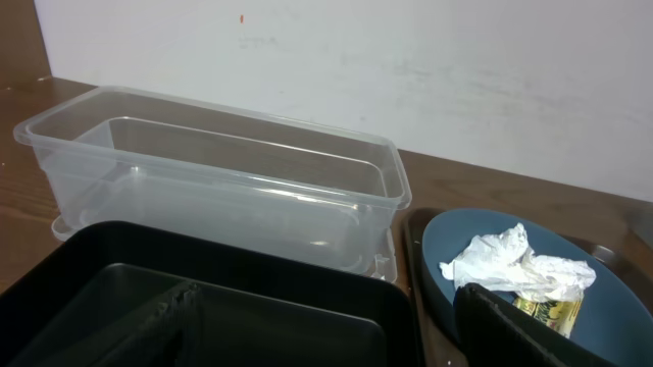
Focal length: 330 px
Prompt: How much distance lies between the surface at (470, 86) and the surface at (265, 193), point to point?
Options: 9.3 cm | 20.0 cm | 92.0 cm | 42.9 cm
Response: 42.9 cm

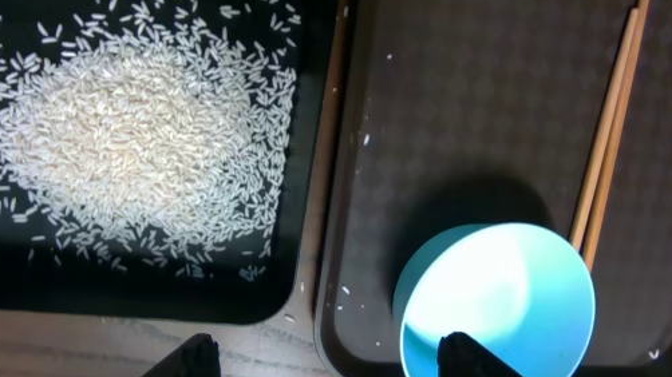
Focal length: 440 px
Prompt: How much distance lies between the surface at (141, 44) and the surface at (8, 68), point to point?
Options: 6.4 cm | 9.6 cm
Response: 6.4 cm

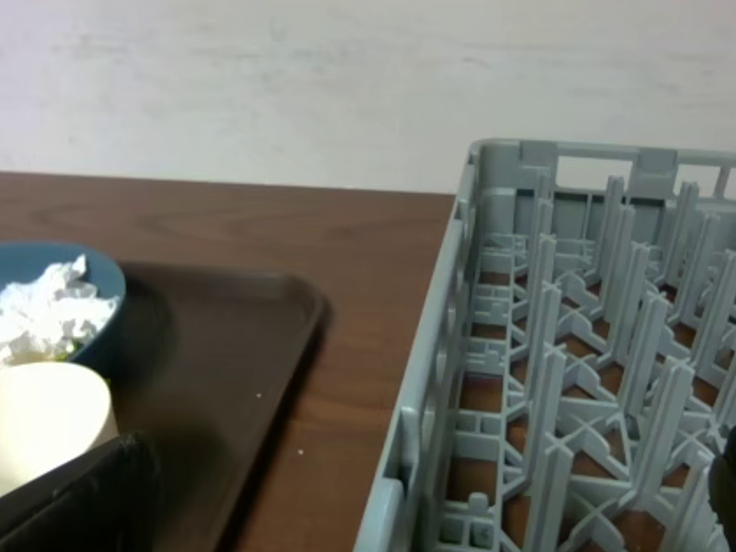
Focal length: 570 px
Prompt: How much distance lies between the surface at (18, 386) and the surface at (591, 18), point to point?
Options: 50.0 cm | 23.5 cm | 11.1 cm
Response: 50.0 cm

